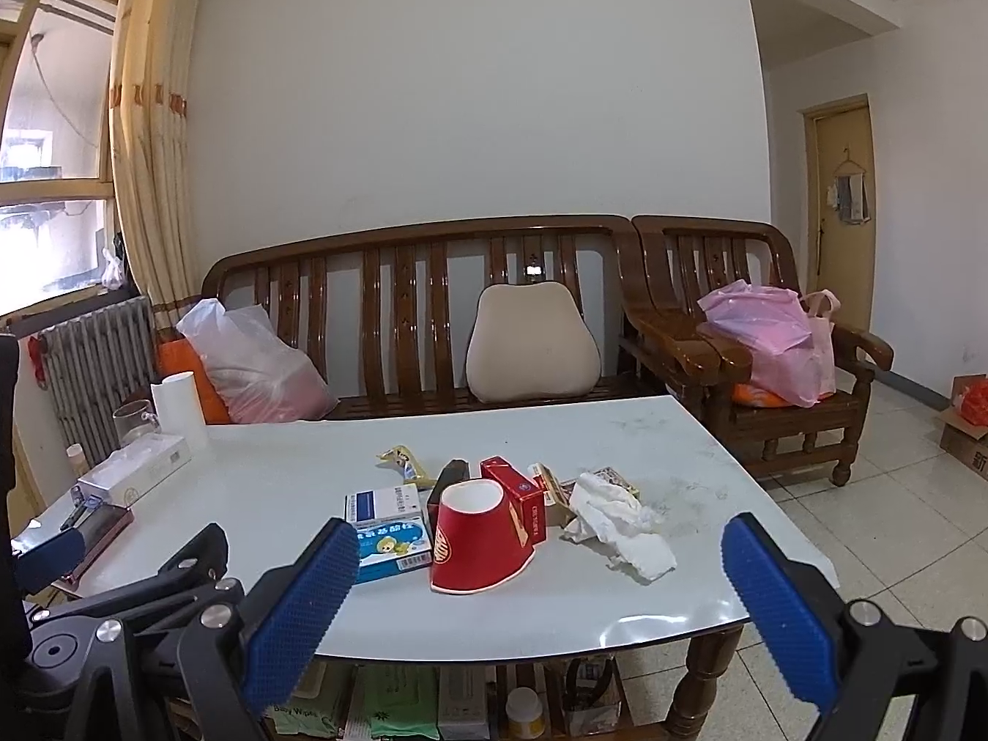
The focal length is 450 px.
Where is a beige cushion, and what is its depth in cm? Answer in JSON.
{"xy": [534, 346], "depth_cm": 139.1}
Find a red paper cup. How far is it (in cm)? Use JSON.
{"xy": [480, 538], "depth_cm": 33.3}
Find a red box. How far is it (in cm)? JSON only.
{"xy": [526, 495], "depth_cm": 39.8}
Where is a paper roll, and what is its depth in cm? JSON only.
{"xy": [176, 399], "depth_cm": 55.9}
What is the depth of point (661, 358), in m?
1.262
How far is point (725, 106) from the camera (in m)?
1.490
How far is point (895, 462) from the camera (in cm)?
142.2
